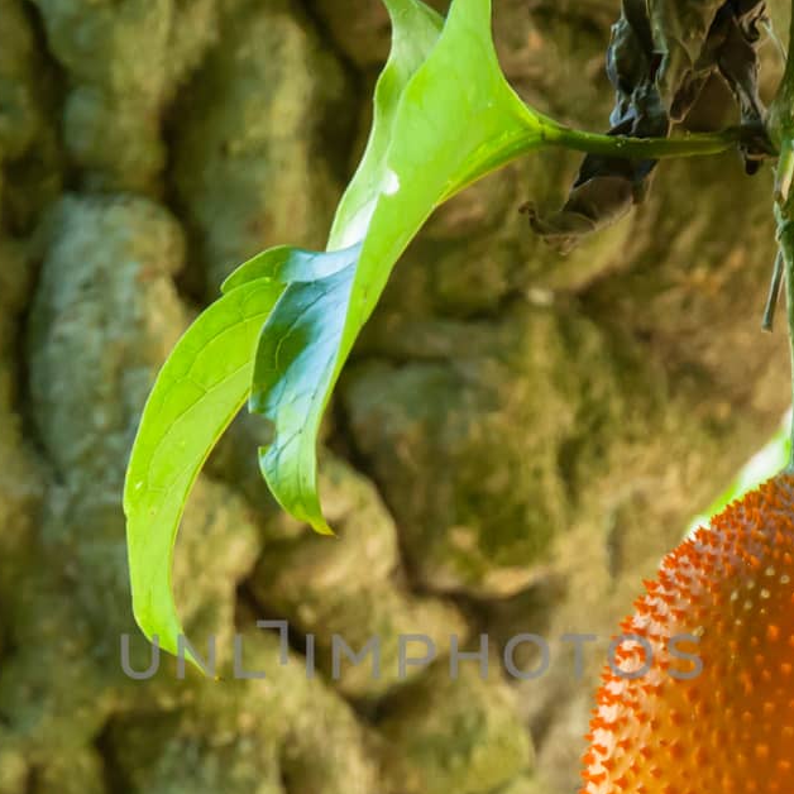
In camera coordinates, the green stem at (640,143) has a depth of 531 mm.
